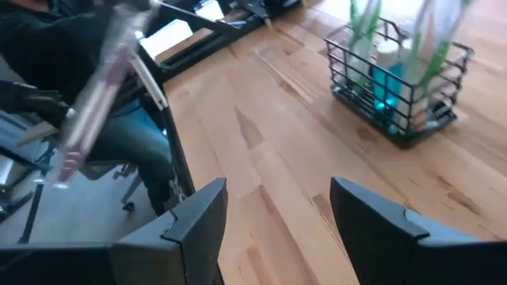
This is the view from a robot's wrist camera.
Is the spot at <400, 79> sitting left or right of the fingertips?
right
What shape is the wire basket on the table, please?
Rectangular, like a box.
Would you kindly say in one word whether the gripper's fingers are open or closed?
Open.
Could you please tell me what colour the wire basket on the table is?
The wire basket is black.
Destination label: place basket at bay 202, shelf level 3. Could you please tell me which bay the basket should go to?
Bay 202.
